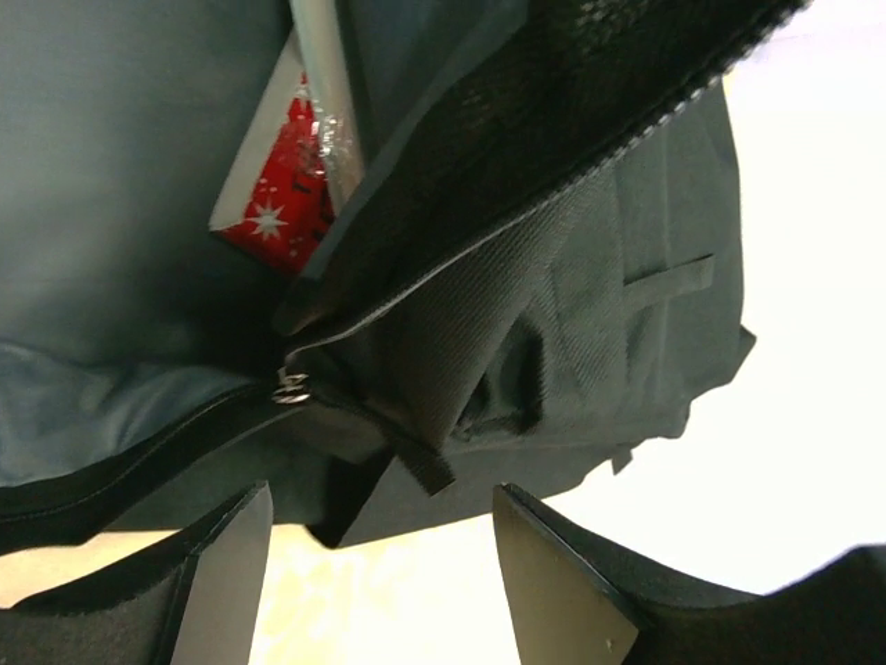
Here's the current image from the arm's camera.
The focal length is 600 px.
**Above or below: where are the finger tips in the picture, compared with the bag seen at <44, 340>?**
The finger tips appear below the bag seen at <44, 340> in the picture.

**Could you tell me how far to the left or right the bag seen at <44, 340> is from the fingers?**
It's 0.095 meters left.

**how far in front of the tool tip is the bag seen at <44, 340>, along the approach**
Looks like 0.042 meters.

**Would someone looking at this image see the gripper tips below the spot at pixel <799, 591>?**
No.

